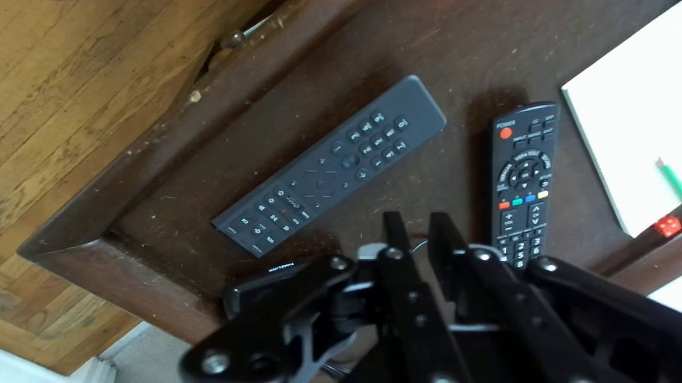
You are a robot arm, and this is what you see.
<question>How long is the grey remote control in actual size?
A. 24.8 cm B. 11.5 cm C. 16.9 cm D. 7.9 cm</question>
<answer>C</answer>
<question>Order the grey remote control and the cream booklet by distance to the camera: which is closest?
A. the cream booklet B. the grey remote control</question>
<answer>B</answer>
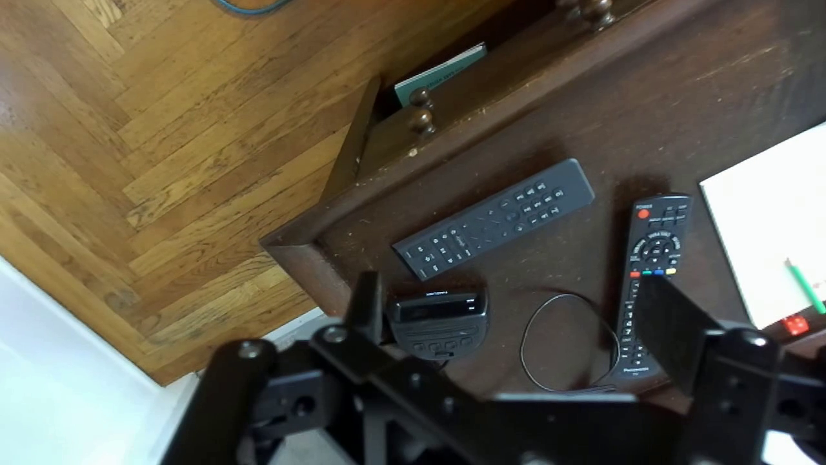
<question>Order the small black clock and the dark wooden side table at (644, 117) by distance to the camera: which is closest?
A. the small black clock B. the dark wooden side table</question>
<answer>B</answer>
